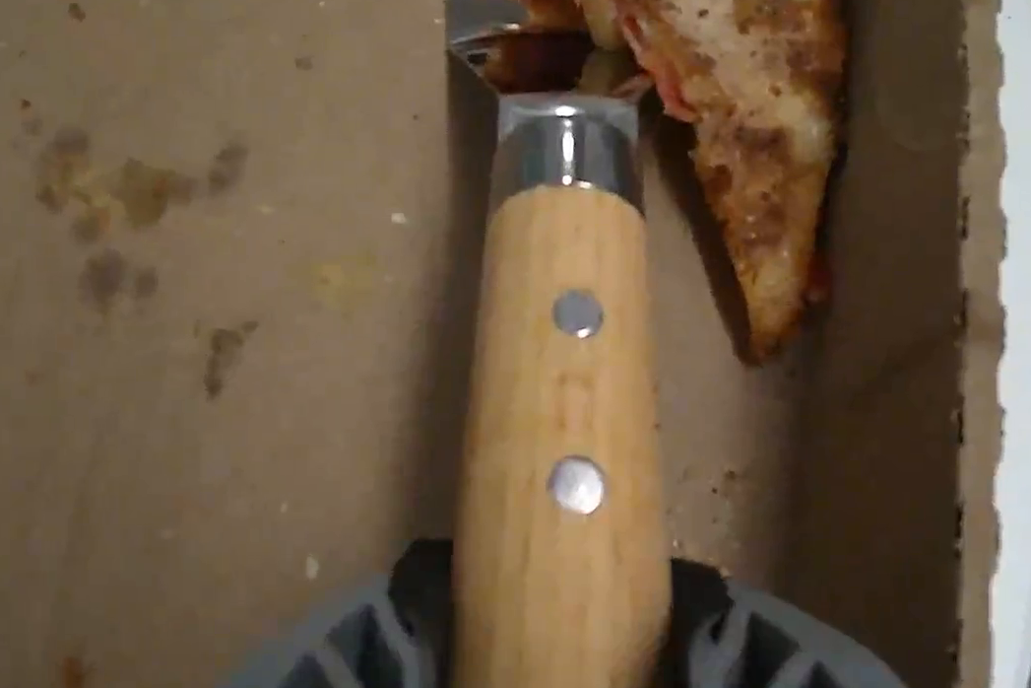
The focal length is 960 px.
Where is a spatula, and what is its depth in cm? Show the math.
Position in the image: (555, 379)
Opposite edges: (462, 472), (661, 473)
Apparent size = sqrt((661 - 462)^2 + (473 - 472)^2) = 199 px
Real size ≈ 2.4 cm
Depth = focal length * real size / apparent size = 960 * 2.4 / 199 = 11.6 cm
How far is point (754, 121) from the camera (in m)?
0.148
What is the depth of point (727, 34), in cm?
15.3
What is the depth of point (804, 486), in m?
0.137
